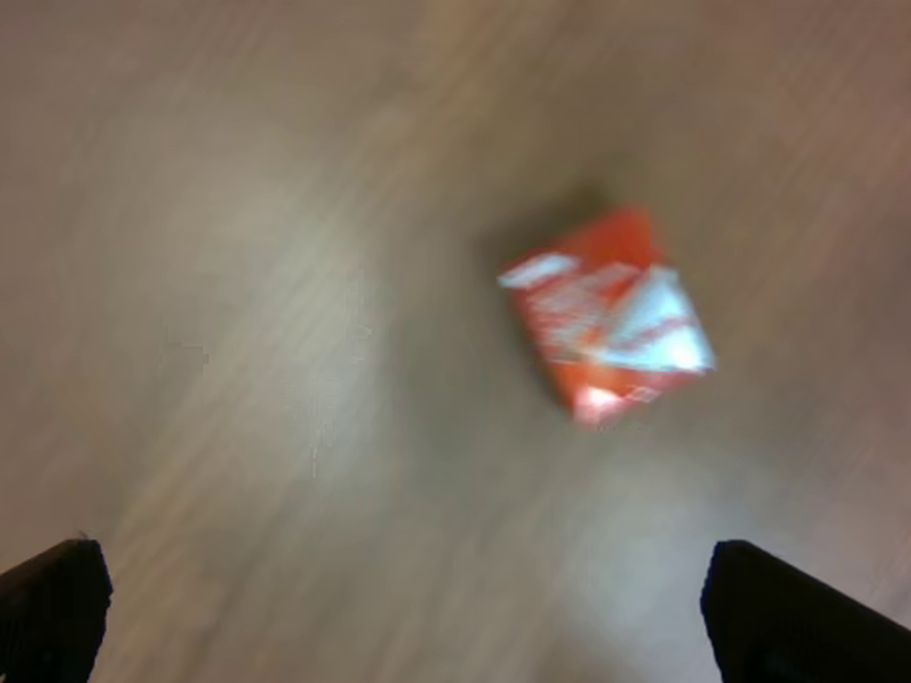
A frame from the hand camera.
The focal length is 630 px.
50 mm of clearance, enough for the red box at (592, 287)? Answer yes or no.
No

